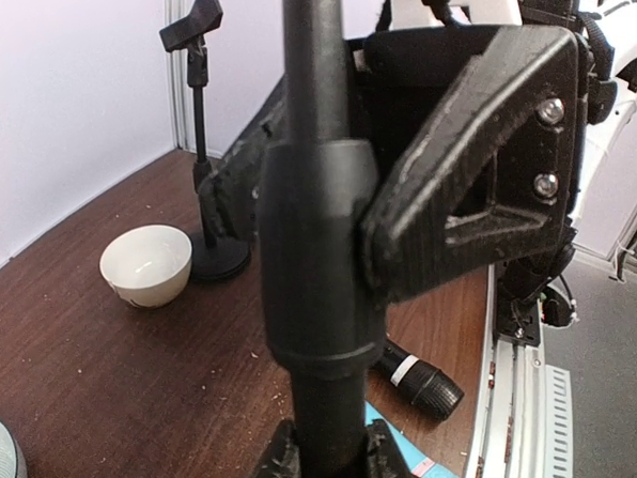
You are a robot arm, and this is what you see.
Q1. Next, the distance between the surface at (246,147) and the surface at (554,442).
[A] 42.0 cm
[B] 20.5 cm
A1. A

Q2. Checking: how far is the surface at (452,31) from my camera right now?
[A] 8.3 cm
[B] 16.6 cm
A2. A

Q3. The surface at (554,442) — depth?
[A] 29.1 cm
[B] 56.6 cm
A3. A

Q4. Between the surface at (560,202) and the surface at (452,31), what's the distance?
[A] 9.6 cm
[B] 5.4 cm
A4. B

